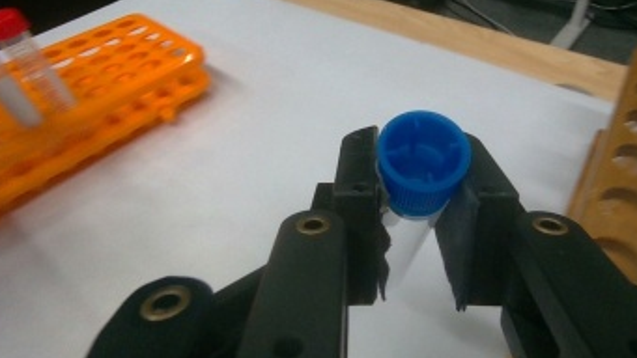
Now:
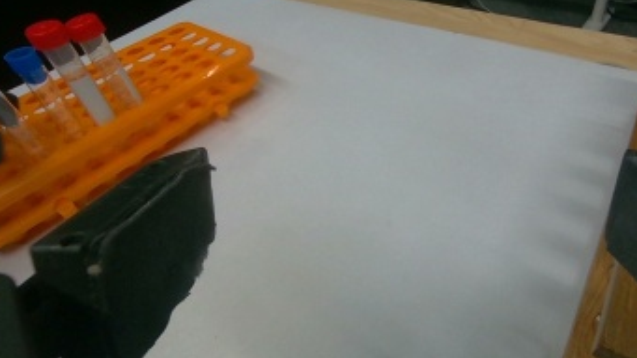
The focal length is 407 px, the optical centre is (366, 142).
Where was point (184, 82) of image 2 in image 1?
[126, 84]
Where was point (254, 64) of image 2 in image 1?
[210, 63]
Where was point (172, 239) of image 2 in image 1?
on the gripper
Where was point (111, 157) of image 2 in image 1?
[39, 162]
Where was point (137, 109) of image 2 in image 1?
[70, 111]
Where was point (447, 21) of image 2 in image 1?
[416, 27]
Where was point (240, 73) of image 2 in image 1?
[191, 75]
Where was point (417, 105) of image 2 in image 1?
[373, 120]
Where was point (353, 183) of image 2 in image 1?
[298, 203]
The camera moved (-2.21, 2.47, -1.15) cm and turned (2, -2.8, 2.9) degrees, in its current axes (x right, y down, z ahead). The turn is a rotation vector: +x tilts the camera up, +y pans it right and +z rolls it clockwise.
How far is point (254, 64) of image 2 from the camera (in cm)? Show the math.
Same point in image 1: (210, 63)
Lens distortion: small
With the camera's turn undone = (210, 63) rotated by (-2, 2.8, -2.9) degrees = (230, 86)
Parallax in x = 230 − 254 = -24 px
Pixels from centre = 230 − 366 = -136 px
Depth = (focal length × move right − pixels from centre × move ahead) ÷ parallax = (407 × (-2.21) − (-136) × (-1.15)) ÷ (-24) = (-899.47 − 156.4) ÷ (-24) = -1055.87 ÷ (-24) = 44.0 cm
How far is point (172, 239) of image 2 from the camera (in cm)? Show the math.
Same point in image 1: it moves with the camera, so can't triangulate
Depth by eye ≈ 7.2 cm
